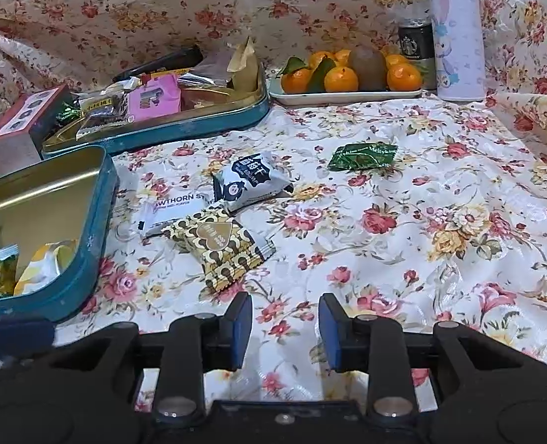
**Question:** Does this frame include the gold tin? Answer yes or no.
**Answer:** yes

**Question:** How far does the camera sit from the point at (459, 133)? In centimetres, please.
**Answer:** 32.7 centimeters

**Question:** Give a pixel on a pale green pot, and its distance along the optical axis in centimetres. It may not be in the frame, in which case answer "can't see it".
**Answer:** can't see it

